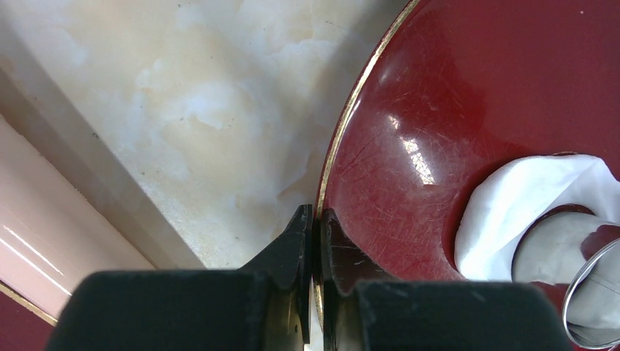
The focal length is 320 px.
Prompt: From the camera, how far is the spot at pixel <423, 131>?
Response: 15.0 centimetres

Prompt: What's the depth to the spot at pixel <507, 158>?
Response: 16.5 centimetres

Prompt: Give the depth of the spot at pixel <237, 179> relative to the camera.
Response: 14.2 centimetres

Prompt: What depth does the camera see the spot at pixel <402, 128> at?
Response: 14.7 centimetres

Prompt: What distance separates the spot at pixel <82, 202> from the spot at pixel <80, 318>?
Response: 11.0 centimetres

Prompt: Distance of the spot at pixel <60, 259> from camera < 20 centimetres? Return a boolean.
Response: true

